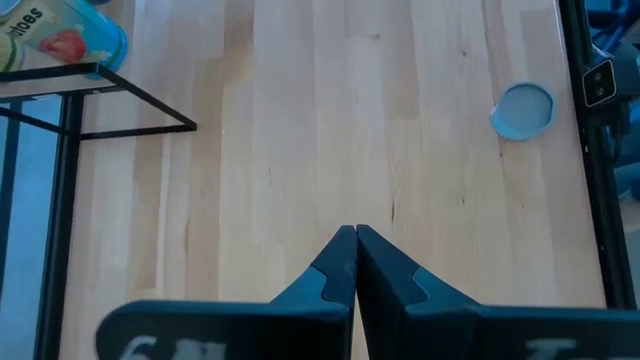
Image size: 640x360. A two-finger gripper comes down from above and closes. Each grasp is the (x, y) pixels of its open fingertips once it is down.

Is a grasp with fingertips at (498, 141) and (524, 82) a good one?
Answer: Yes

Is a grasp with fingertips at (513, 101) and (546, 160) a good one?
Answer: No

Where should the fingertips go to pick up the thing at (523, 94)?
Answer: [[492, 91], [543, 140]]

